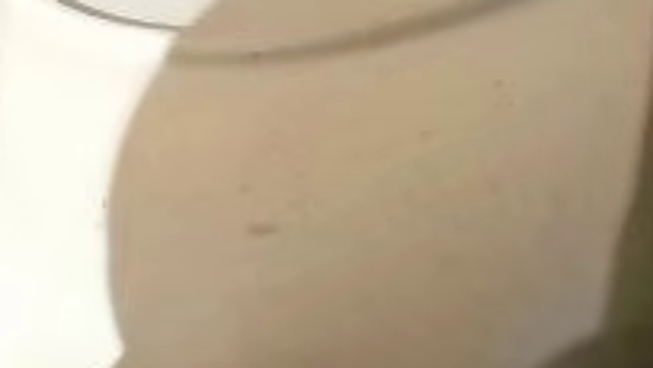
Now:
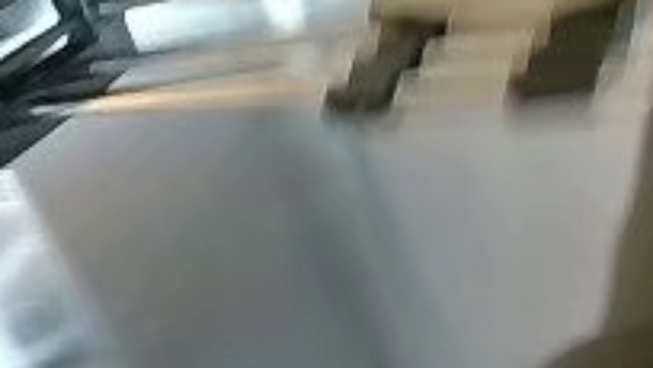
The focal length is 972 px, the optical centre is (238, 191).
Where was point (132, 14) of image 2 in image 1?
out of view
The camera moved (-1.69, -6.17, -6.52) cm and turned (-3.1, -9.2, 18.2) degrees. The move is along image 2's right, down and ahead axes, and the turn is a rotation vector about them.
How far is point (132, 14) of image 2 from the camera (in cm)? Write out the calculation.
Match in image 1: out of view, so can't triangulate
Depth ~ 32.0 cm
